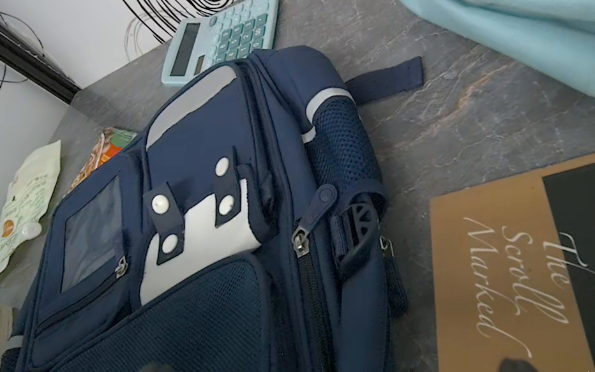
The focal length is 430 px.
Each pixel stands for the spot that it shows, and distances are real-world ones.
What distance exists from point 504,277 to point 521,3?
13.8 centimetres

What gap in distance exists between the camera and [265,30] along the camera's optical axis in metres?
0.492

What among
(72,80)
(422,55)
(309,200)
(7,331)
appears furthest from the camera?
(72,80)

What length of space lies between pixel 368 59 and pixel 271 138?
12.1cm

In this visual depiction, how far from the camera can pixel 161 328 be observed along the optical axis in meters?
0.290

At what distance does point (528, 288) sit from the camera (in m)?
0.199

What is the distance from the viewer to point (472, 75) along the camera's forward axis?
0.954 ft

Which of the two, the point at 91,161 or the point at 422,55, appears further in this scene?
the point at 91,161

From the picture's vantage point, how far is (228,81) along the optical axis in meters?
0.372

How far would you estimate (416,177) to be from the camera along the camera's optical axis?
0.283 m

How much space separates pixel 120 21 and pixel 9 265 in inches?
15.94

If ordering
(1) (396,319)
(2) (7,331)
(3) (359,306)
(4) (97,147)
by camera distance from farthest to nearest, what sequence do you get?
(4) (97,147) > (2) (7,331) > (1) (396,319) > (3) (359,306)

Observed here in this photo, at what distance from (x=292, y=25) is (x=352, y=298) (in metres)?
0.343

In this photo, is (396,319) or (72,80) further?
(72,80)

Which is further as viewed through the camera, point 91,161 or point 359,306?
point 91,161

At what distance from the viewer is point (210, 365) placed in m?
0.252

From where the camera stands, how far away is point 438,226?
0.243 metres

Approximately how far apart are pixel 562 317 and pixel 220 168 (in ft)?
0.784

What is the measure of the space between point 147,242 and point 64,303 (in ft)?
0.306

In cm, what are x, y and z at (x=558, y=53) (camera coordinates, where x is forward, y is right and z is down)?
(22.3, 14.7, -6.9)

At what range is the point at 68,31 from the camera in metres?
0.821

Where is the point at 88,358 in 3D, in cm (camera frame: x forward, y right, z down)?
(32.2, -14.2, 11.0)

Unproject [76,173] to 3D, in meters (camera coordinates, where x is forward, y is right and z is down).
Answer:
(0.673, -0.327, -0.022)
